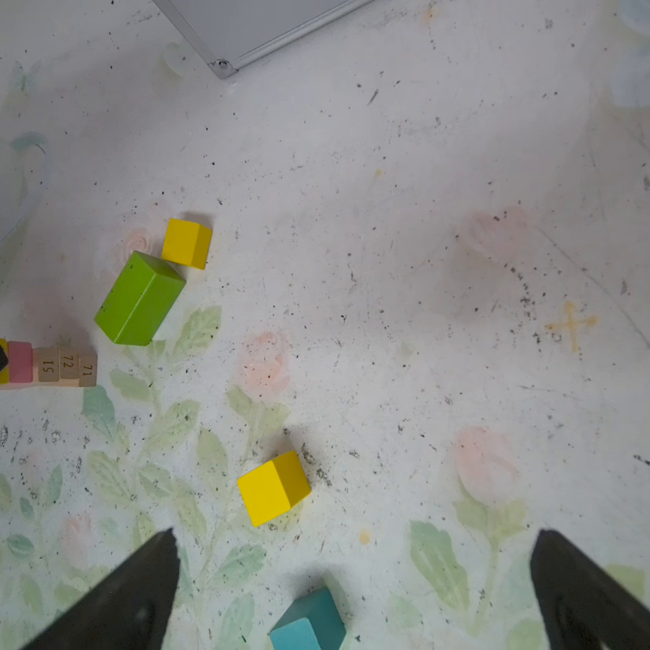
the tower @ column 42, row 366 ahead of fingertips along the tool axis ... 0.179 m.
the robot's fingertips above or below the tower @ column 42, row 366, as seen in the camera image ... Below.
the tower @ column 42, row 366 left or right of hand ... Left.
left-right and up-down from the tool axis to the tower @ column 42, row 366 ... 0.234 m to the left, 0.050 m down.
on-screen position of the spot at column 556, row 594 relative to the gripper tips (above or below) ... Below.
